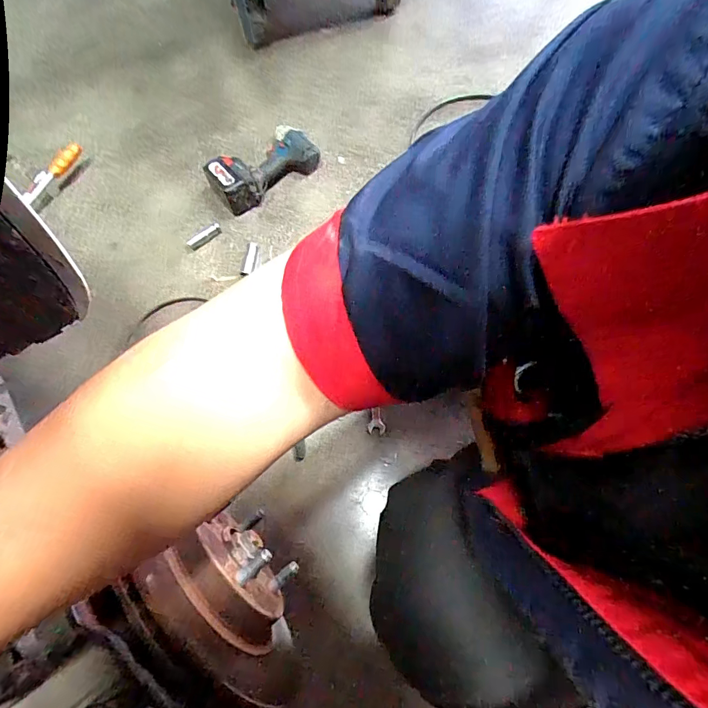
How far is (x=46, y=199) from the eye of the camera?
99.6cm

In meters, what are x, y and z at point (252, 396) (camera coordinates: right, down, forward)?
(-0.050, 0.021, 0.205)

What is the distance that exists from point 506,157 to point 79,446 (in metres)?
0.20

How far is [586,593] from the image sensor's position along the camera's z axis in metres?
0.16

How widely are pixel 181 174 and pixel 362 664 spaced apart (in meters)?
1.08

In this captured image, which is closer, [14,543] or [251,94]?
[14,543]

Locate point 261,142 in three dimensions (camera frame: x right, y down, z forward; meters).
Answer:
(-0.226, -0.515, 1.015)

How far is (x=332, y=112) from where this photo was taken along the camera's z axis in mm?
1038

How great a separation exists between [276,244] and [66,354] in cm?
48.5

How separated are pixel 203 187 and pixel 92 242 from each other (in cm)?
27.6

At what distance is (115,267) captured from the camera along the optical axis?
0.92m

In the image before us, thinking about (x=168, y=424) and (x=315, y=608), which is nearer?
(x=168, y=424)

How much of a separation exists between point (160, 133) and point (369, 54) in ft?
1.84

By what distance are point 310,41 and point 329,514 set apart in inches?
47.17

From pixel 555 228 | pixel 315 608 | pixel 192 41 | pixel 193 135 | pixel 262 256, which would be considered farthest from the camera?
pixel 192 41

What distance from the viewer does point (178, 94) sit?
105.5cm

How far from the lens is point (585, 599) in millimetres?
162

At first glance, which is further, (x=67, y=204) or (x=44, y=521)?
(x=67, y=204)

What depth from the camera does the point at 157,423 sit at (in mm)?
187

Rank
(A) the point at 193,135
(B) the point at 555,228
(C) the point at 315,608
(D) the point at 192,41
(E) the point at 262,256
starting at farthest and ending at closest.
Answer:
(D) the point at 192,41, (A) the point at 193,135, (E) the point at 262,256, (C) the point at 315,608, (B) the point at 555,228

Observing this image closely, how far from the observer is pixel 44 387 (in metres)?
0.82

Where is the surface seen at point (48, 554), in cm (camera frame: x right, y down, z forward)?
(-12.0, 7.9, 16.4)

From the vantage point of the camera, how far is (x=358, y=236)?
177 mm
